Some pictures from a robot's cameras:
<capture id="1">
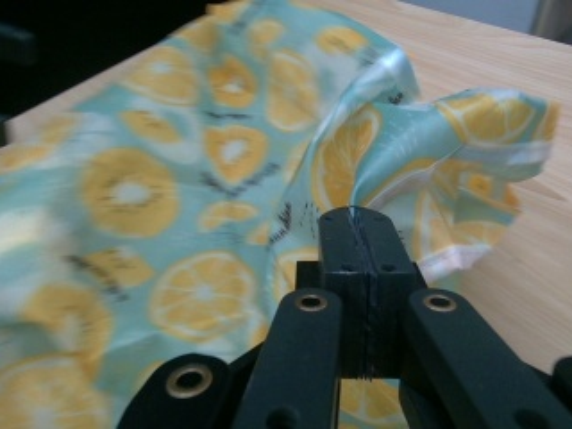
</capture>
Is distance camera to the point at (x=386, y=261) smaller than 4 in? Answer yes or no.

Yes.

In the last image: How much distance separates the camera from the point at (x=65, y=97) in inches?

18.4 in.

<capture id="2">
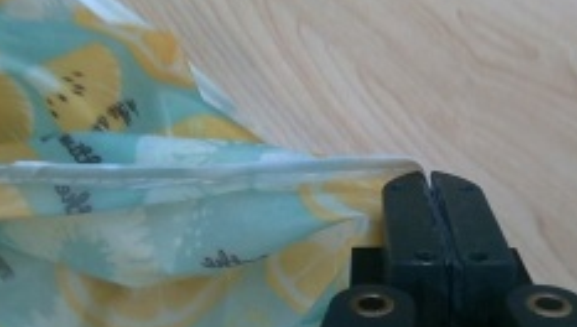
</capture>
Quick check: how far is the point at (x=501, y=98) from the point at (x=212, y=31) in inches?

4.4 in.

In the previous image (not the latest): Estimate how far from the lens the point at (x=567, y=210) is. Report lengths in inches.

9.4 in.

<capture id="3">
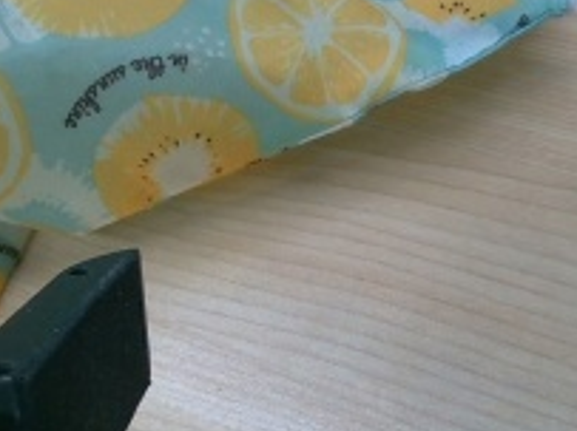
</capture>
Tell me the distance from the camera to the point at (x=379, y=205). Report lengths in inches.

7.3 in.

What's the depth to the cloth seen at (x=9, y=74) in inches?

5.9 in.

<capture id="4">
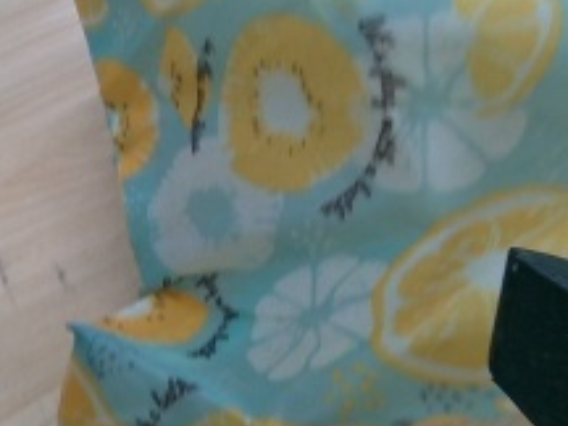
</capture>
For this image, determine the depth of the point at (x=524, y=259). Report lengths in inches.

3.5 in.

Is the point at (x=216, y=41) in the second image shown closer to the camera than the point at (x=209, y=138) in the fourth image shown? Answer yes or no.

No.

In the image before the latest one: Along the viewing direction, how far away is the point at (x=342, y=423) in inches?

5.8 in.

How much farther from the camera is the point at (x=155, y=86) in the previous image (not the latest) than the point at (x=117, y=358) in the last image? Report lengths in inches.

1.1 in.

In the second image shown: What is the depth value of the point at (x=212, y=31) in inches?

8.5 in.

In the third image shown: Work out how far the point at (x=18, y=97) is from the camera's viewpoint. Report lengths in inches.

6.0 in.

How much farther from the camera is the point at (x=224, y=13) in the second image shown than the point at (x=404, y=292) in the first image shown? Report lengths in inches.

5.6 in.

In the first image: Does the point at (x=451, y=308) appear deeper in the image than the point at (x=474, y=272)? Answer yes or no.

No.

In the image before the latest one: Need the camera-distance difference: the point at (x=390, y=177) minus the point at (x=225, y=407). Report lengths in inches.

1.3 in.

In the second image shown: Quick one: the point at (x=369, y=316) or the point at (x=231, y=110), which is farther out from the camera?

The point at (x=231, y=110).

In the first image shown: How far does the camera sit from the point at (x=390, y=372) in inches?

3.2 in.

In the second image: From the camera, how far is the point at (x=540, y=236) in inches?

6.0 in.

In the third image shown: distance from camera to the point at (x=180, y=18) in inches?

6.3 in.

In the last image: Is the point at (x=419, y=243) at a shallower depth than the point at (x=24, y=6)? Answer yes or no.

Yes.

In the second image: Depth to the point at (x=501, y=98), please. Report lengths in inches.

7.1 in.

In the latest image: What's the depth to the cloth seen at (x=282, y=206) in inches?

5.7 in.

